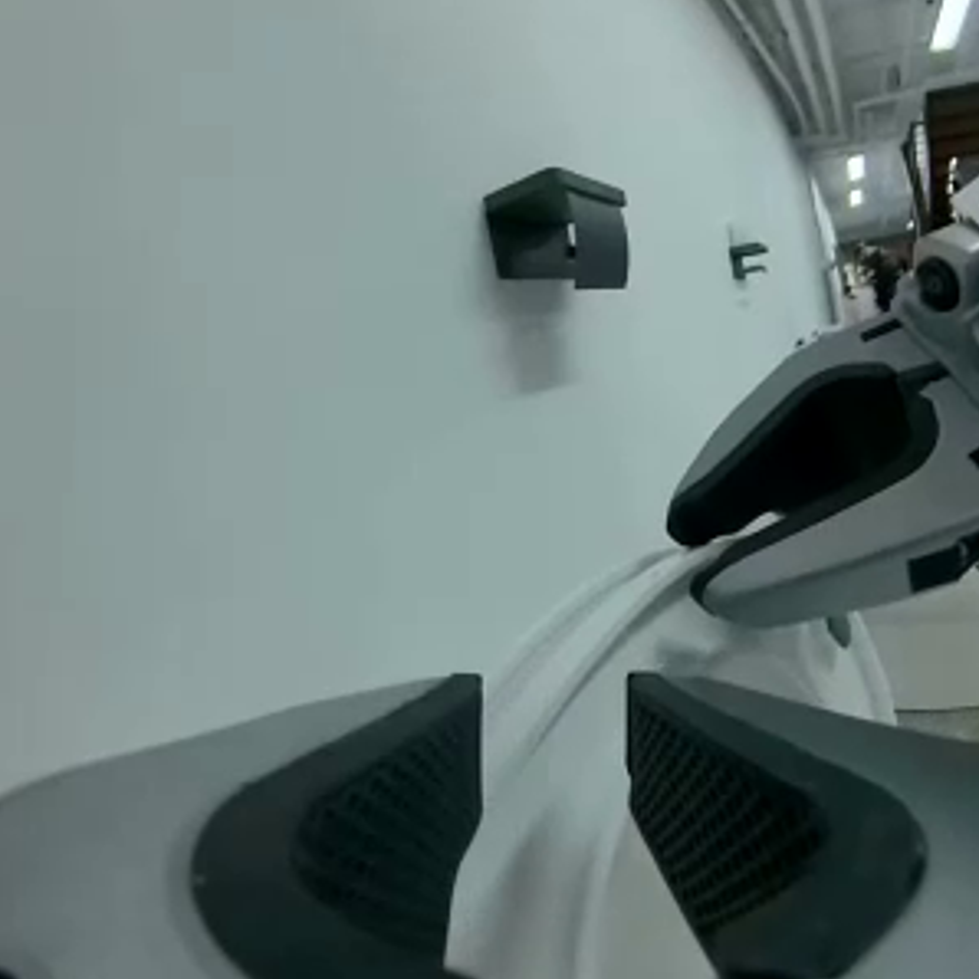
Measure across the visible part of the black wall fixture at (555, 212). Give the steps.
Actual span: about 11.9 cm
Endpoints: (555, 169), (555, 277)
Span in the image = 277 - 169 = 108 px
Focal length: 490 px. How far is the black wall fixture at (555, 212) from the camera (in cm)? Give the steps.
Distance = focal length * actual span / span in the image = 490 * 11.9 / 108 = 54.0 cm
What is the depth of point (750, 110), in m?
2.15
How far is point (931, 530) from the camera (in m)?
0.11
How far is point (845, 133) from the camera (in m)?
3.91
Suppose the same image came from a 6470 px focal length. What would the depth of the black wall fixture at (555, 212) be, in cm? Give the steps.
Distance = focal length * actual span / span in the image = 6470 * 11.9 / 108 = 712.9 cm
